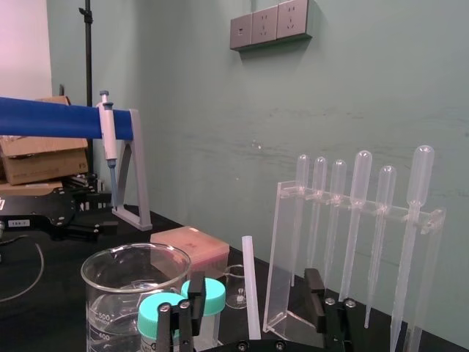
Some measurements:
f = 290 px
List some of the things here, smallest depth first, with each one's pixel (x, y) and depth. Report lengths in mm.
white pipette: [423, 161]; 234 mm
white pipette: [387, 174]; 247 mm
white pipette: [363, 160]; 258 mm
glass beaker: [117, 279]; 286 mm
white pipette: [337, 185]; 288 mm
white pipette: [319, 172]; 303 mm
white pipette: [303, 161]; 314 mm
clear acrylic rack: [294, 199]; 331 mm
small glass beaker: [235, 289]; 399 mm
blue pipette stand: [17, 116]; 500 mm
white pipette: [105, 107]; 587 mm
grey wall socket: [240, 28]; 837 mm
black metal pole: [87, 14]; 976 mm
cardboard box: [25, 160]; 1556 mm
cardboard box: [42, 188]; 1565 mm

